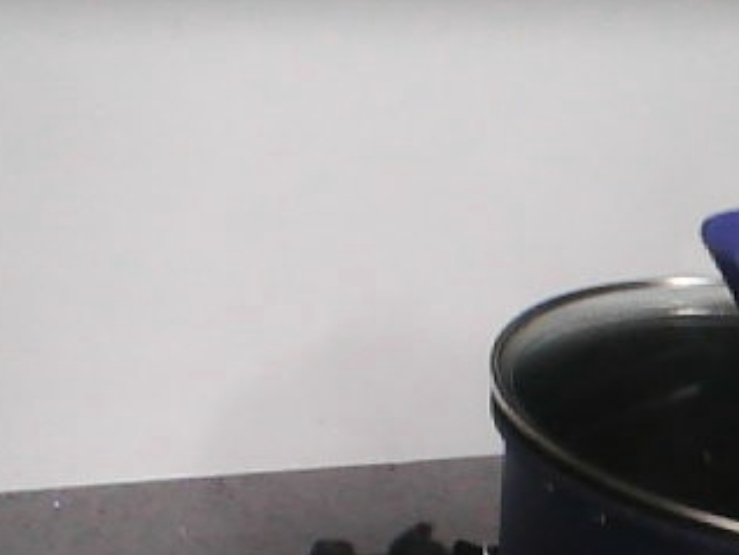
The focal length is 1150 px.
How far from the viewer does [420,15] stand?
52.9cm

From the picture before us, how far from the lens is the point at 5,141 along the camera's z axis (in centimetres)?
50.9

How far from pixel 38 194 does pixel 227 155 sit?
8.6cm

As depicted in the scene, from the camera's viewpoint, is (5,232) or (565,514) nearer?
(565,514)

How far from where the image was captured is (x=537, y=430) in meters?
0.30

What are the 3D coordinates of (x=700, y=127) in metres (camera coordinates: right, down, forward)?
(0.164, -0.074, 0.571)

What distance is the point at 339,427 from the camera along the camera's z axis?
59.1 centimetres

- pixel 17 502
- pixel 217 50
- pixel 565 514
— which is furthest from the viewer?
pixel 17 502

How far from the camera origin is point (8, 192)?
516mm

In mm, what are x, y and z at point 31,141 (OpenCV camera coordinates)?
(-149, -60, 511)

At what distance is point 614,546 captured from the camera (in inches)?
11.03

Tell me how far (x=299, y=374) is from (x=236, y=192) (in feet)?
0.33

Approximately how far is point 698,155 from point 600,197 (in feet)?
0.17

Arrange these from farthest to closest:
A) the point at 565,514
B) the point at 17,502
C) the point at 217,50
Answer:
the point at 17,502 > the point at 217,50 > the point at 565,514

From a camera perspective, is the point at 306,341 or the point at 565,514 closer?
the point at 565,514

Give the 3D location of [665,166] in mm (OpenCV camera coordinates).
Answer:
(148, -55, 574)

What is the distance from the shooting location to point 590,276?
0.59 m

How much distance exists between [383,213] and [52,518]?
21.4 centimetres

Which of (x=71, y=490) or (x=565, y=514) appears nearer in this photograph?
(x=565, y=514)

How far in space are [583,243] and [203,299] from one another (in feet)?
0.63

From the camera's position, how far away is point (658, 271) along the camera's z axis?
1.941 ft

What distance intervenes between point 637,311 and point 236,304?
232mm

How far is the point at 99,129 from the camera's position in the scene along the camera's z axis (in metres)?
0.52
